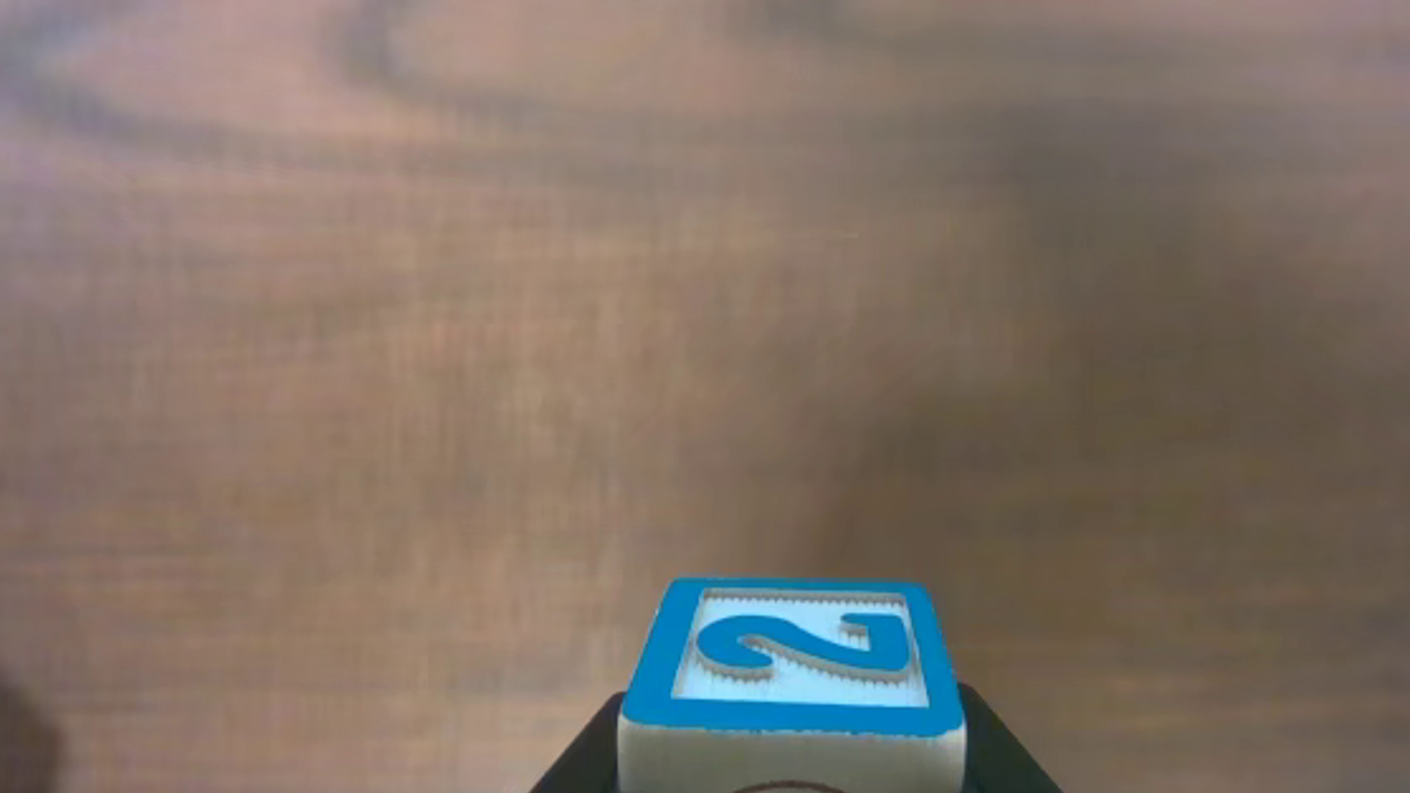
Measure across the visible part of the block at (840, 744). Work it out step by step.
Actual size ≈ 3.2 cm
Endpoints: (618, 744), (963, 744)
Size in pixels = 963 − 618 = 345 px
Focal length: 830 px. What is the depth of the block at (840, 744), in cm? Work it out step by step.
Distance from the camera = focal length × actual size / size in pixels = 830 × 3.2 / 345 = 7.7 cm
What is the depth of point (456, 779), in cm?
15.5
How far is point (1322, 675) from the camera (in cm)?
15.4
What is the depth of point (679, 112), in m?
0.194
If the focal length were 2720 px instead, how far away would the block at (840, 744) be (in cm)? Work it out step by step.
Distance from the camera = focal length × actual size / size in pixels = 2720 × 3.2 / 345 = 25.2 cm
